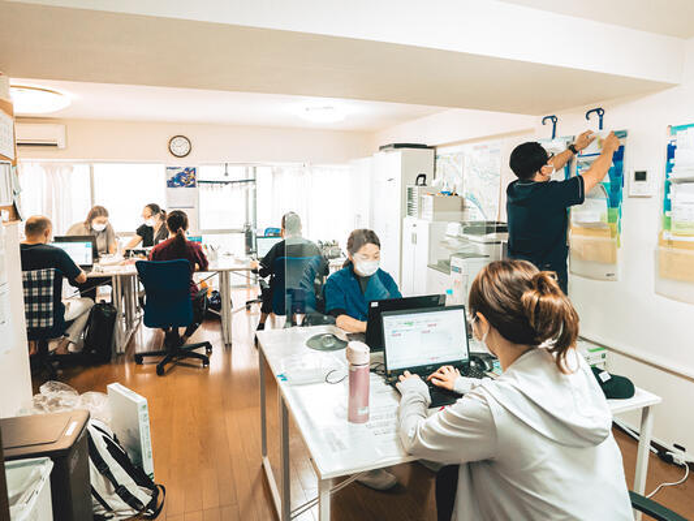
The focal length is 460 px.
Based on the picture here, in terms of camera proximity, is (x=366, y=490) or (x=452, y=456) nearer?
(x=452, y=456)

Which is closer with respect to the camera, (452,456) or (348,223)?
(452,456)

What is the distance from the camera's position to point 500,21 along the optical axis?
81.0 inches

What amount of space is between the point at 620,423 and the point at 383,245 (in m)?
3.57

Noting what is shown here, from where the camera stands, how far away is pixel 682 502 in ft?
7.52

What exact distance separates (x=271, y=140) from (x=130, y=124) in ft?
6.18

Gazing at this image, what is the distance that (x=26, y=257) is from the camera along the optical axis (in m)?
3.38

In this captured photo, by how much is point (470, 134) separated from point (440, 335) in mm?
3396

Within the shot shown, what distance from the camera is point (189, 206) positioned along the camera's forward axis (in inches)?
255

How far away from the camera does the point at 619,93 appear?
2722mm

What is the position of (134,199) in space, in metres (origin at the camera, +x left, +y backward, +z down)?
(3.09, -6.59, -0.88)

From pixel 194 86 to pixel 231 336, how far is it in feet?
8.61

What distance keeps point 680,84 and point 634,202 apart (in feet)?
2.20

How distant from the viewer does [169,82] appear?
2.42m

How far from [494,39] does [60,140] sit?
5817 millimetres

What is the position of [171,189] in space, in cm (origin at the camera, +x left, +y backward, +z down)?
(246, -635, -99)

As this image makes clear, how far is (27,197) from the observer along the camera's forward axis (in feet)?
19.7

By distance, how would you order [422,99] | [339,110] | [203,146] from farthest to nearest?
[203,146] → [339,110] → [422,99]

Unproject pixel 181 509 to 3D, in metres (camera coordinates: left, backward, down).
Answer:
(0.80, -2.20, 1.21)

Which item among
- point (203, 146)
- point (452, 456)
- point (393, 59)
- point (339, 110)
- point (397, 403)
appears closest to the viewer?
point (452, 456)

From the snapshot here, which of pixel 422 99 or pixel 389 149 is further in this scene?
pixel 389 149

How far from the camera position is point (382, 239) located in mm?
6033

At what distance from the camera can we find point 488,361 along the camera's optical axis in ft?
6.87
